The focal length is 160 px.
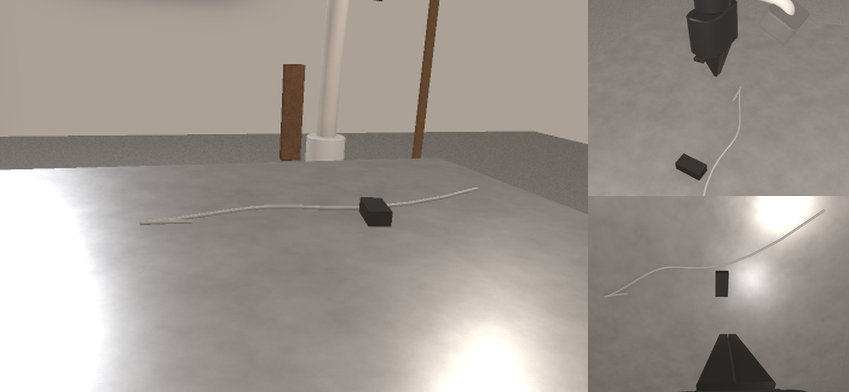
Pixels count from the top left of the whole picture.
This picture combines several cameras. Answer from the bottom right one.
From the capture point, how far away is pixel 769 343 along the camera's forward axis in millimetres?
508

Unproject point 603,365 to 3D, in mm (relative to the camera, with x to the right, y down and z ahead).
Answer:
(-388, 240, 543)

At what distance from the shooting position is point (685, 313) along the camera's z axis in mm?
454

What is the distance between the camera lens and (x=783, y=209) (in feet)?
1.121

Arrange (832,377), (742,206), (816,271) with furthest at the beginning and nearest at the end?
(832,377)
(816,271)
(742,206)

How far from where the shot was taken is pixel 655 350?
51.5cm

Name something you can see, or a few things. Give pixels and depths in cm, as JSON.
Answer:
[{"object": "block", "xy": [722, 283], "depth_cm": 39.1}]

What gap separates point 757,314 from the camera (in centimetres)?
46.0

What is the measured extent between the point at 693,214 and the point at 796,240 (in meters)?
0.237

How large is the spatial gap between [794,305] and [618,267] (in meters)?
0.468

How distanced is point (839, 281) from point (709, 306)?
34.6cm

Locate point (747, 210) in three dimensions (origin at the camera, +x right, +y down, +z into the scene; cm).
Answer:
(6.1, -17.7, 34.1)

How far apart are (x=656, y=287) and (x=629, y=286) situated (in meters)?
0.070

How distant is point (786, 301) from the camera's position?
1.451ft

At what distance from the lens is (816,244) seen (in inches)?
14.76

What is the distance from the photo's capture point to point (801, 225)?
1.154ft

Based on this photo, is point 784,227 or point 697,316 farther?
point 697,316
